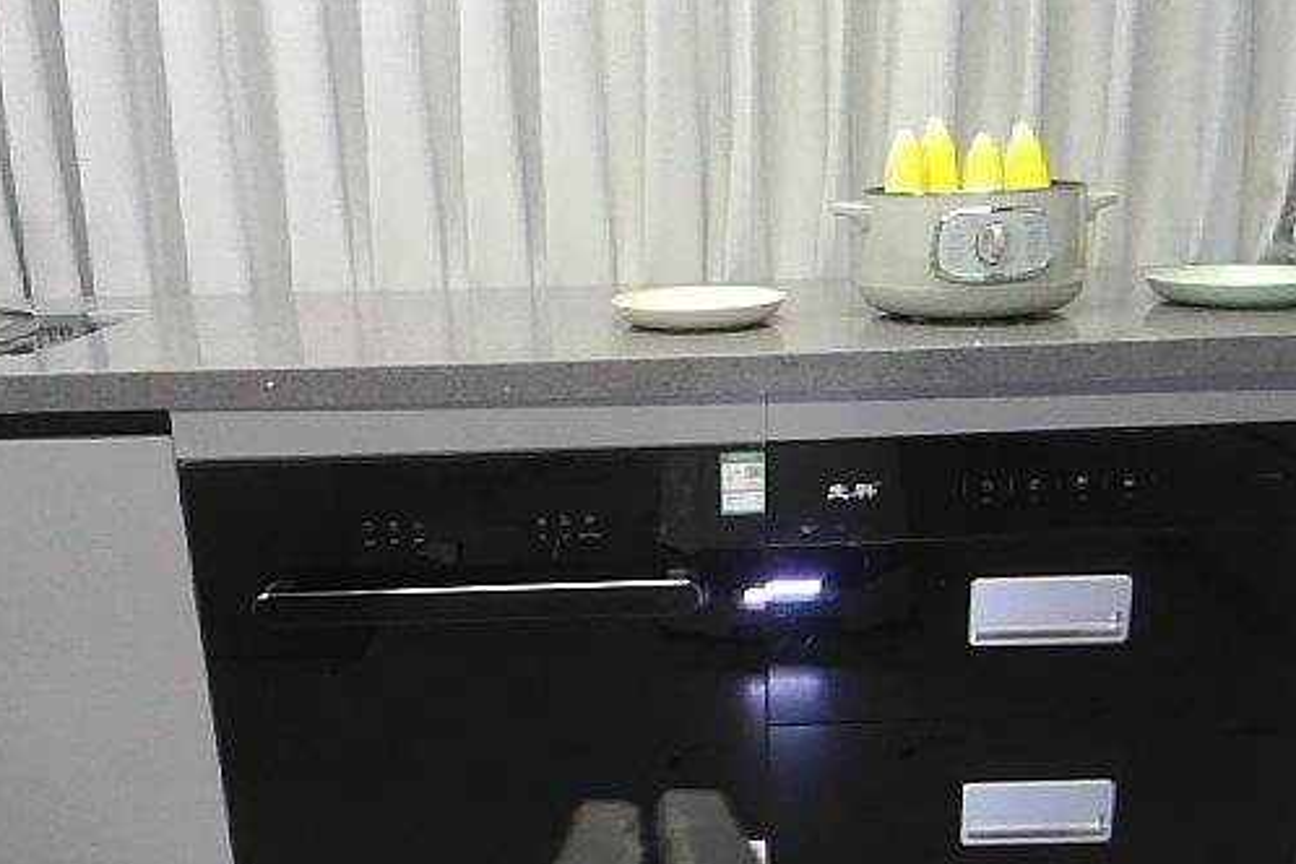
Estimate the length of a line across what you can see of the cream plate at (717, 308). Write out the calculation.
Physical span ≈ 17.5 cm
Edges: (615, 308), (776, 308)
Span in the image = 776 - 615 = 161 px
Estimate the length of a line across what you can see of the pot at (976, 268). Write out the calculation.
Physical span ≈ 12.2 cm
Edges: (972, 193), (979, 315)
Span in the image = √((979 - 972)² + (315 - 193)²) = 122 px
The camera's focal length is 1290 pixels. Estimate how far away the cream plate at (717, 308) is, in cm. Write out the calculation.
Depth = focal length · physical span / span in the image = 1290 · 17.5 / 161 = 140.2 cm
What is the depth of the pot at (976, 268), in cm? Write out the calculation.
Depth = focal length · physical span / span in the image = 1290 · 12.2 / 122 = 129.0 cm
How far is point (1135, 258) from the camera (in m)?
1.85
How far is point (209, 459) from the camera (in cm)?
127.7
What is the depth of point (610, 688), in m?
1.36
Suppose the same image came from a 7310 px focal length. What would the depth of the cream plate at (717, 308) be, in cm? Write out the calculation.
Depth = focal length · physical span / span in the image = 7310 · 17.5 / 161 = 794.6 cm
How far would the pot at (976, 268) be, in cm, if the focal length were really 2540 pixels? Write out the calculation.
Depth = focal length · physical span / span in the image = 2540 · 12.2 / 122 = 254.0 cm
